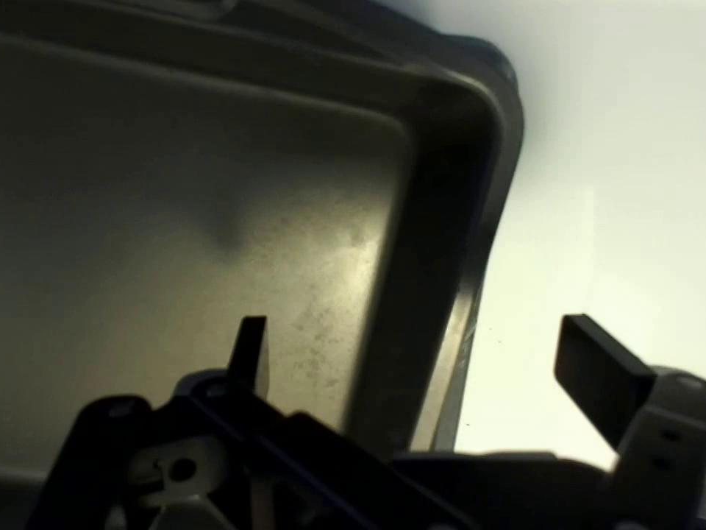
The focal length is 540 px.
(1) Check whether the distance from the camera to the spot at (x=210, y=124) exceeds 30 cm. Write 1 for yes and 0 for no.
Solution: 0
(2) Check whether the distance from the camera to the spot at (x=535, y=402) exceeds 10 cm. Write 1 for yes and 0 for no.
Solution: 1
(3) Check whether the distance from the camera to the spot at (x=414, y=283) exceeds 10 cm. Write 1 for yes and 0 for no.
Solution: 1
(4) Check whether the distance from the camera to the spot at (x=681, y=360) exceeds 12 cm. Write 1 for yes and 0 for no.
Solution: 1
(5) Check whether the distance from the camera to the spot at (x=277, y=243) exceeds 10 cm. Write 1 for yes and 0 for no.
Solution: 1
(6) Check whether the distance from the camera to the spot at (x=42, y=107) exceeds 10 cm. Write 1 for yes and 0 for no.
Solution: 1
